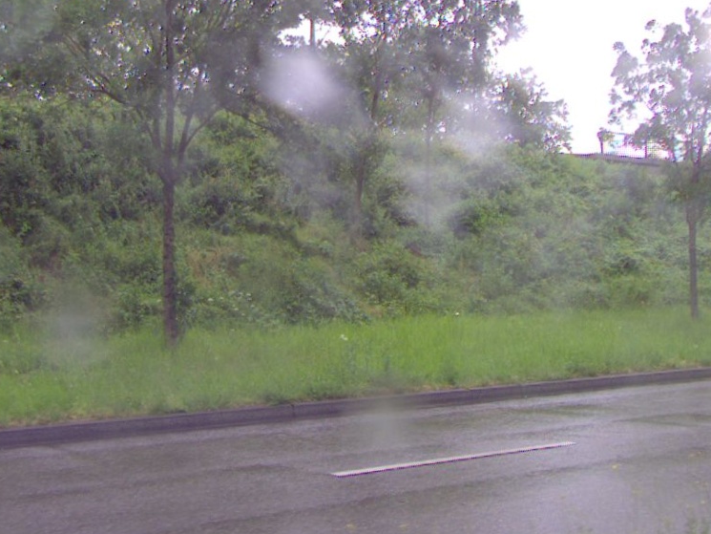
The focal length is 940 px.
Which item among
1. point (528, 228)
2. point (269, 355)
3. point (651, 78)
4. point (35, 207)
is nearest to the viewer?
point (269, 355)

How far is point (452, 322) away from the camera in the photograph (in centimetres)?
1831

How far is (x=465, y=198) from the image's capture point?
2864 centimetres

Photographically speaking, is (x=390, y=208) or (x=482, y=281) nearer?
(x=482, y=281)

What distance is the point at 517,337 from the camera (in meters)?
16.3

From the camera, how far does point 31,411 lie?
9415mm

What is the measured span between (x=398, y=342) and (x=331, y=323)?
2.47m

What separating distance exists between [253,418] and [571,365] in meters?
6.10

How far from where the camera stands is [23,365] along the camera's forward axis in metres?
12.3

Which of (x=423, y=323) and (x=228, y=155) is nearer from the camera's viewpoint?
(x=423, y=323)

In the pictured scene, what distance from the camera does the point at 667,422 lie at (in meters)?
10.7

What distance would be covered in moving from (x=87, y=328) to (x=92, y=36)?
5686 millimetres

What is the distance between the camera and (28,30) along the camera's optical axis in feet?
35.9

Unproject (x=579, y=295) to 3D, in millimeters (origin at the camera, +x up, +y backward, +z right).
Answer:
(-708, -25883, 5658)

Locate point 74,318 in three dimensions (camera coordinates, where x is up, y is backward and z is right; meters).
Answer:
(-0.91, -16.42, -5.06)

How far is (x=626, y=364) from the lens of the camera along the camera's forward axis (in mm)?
16044

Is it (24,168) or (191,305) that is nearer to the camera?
(191,305)

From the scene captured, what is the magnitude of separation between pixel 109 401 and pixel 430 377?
191 inches

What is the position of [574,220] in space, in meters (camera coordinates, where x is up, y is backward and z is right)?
(1.46, -31.88, 6.79)

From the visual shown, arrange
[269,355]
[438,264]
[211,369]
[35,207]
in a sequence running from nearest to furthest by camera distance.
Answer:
1. [211,369]
2. [269,355]
3. [35,207]
4. [438,264]

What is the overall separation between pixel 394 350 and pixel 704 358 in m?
5.80

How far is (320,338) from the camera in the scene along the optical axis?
650 inches

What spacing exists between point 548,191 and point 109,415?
2664 centimetres
